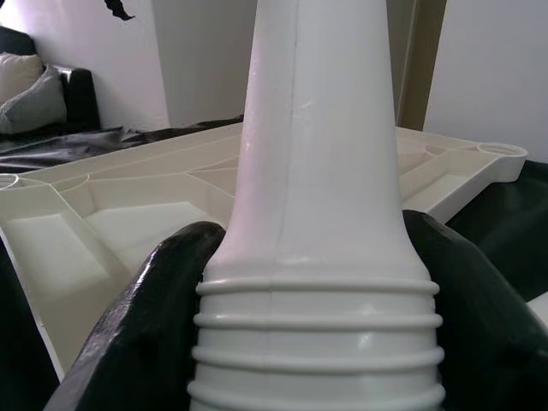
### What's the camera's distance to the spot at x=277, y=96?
7.2 centimeters

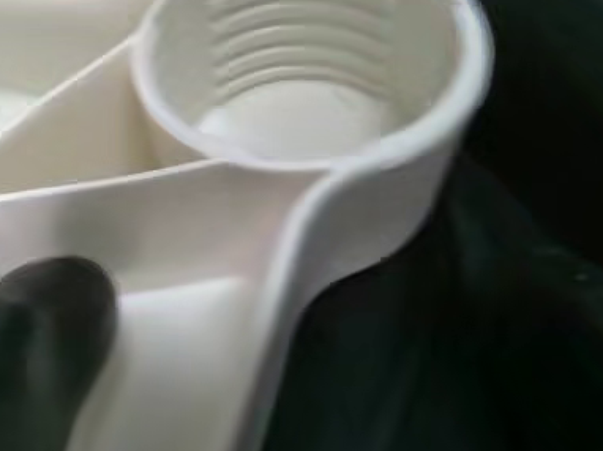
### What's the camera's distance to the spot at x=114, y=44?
11.8 centimeters

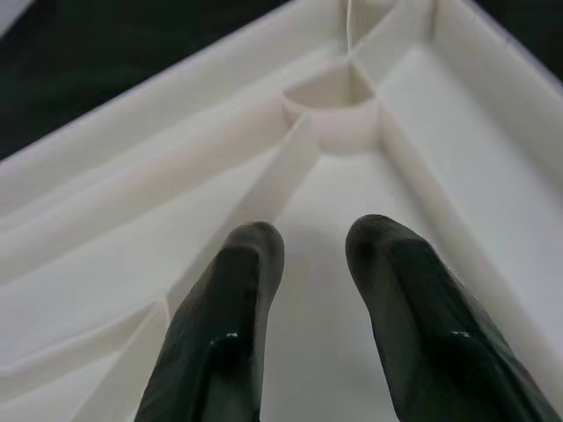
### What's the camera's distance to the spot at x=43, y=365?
14.0 centimeters

